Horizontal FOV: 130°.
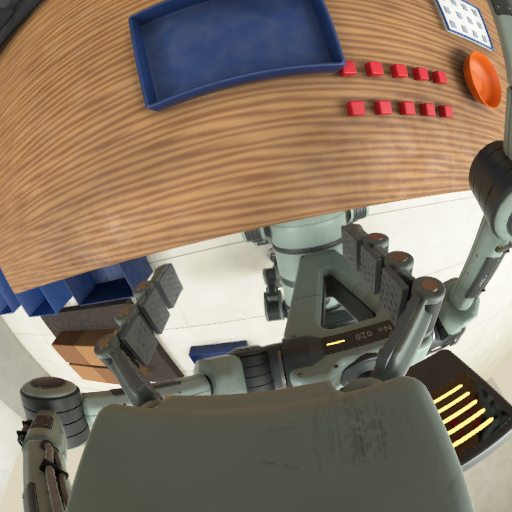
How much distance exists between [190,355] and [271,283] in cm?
118.4

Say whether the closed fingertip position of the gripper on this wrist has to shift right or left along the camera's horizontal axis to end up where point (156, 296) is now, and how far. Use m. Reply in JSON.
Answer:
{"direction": "left", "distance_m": 0.059}

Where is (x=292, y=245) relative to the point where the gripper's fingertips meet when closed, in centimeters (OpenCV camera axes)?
(11.0, -3.4, 53.0)

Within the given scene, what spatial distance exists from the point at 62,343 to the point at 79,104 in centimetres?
220.8

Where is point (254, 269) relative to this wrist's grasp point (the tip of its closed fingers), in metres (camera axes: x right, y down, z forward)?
(-0.010, 0.083, 1.266)

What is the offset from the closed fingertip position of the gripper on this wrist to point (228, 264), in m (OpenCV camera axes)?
(-0.172, 0.051, 1.248)

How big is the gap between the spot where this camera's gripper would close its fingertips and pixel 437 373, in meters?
0.291

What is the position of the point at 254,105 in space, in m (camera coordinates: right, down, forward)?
(-0.003, -0.262, 0.333)

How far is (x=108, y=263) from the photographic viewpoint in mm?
477

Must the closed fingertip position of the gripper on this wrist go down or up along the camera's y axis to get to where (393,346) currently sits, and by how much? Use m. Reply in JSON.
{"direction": "down", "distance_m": 0.025}

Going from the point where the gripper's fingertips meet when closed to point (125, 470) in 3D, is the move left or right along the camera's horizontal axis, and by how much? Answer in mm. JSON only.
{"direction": "left", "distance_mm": 27}

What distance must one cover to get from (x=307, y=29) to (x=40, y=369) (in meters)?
5.082

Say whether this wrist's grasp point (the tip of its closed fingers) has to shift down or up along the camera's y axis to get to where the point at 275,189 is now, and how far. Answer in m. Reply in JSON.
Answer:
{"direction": "up", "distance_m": 0.125}

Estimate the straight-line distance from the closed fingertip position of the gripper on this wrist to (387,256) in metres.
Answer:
0.083

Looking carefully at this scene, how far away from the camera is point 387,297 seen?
8.9cm

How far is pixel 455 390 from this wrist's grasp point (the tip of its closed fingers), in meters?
0.282

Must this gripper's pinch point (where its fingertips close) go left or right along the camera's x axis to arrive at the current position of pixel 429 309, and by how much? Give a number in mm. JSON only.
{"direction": "right", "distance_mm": 66}

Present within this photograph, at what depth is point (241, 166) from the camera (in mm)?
386

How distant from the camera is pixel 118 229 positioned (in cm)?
43.7

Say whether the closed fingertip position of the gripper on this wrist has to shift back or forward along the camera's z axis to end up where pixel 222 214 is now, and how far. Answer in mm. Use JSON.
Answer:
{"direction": "forward", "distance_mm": 278}
